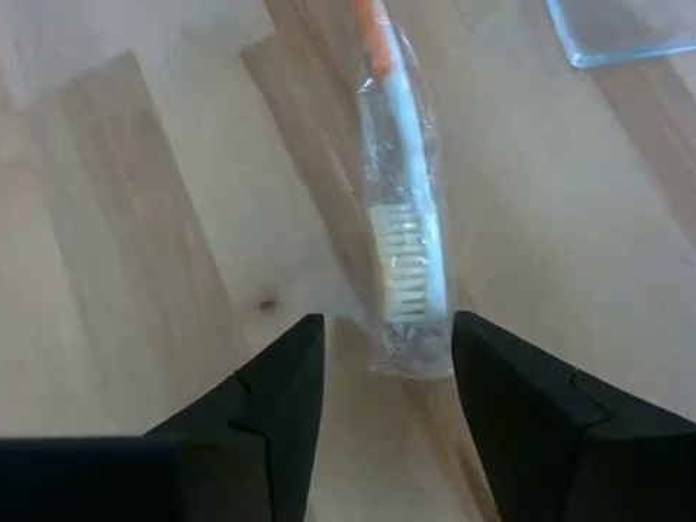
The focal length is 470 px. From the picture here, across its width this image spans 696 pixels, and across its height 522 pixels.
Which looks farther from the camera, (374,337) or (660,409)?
(374,337)

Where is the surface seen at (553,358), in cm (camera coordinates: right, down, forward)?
(3.6, 1.7, 8.2)

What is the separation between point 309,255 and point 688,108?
0.10 metres

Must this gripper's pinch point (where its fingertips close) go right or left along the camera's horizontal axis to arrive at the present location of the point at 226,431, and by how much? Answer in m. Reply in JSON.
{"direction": "left", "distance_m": 0.027}

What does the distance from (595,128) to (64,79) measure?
0.16 meters

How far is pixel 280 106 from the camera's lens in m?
0.14

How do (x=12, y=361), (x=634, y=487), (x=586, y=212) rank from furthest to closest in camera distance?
(x=12, y=361)
(x=586, y=212)
(x=634, y=487)

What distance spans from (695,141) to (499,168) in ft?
0.16

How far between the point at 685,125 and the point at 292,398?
11.6cm

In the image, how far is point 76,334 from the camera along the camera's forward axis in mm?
136

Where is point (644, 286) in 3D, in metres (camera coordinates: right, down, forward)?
(0.071, 0.006, 0.112)

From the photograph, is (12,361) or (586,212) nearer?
(586,212)

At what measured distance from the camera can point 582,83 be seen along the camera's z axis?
0.12 metres

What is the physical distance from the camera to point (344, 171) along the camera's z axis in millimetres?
129

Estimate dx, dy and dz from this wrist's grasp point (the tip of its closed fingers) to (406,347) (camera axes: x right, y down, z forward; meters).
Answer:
(0.003, 0.004, 0.008)

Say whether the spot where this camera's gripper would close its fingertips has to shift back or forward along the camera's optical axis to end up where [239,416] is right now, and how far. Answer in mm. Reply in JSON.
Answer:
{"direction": "back", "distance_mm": 46}

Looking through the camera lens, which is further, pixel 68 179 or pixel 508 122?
pixel 68 179

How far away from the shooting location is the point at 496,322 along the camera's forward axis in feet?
0.38

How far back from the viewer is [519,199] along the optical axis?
0.12 meters

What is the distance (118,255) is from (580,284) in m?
0.13

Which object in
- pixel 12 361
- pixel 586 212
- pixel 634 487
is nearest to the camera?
pixel 634 487

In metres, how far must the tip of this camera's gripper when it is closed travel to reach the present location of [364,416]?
0.03

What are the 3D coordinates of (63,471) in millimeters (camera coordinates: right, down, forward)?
(-22, 16, 36)

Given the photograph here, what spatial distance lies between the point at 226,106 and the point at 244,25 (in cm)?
2.6

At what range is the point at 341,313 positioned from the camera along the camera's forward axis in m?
0.12

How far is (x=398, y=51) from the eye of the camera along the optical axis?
0.13 metres

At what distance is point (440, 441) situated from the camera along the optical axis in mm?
115
